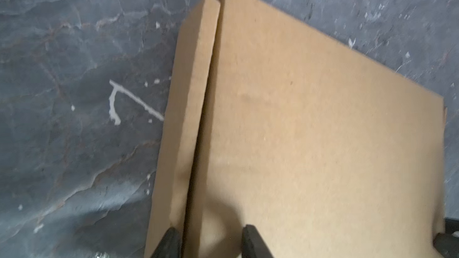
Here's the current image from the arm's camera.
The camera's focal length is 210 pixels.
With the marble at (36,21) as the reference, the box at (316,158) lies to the right in the picture.
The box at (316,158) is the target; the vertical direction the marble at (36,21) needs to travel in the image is down.
